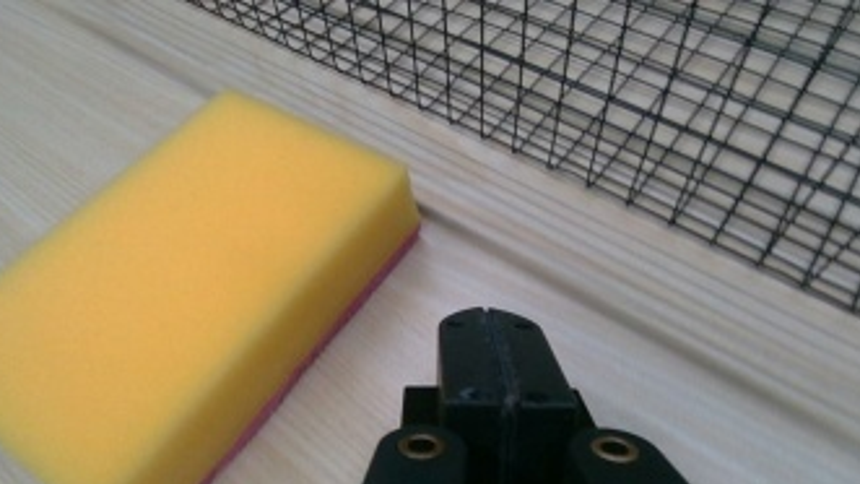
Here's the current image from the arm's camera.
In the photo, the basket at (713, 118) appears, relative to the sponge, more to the right.
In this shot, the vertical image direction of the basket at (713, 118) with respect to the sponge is up.
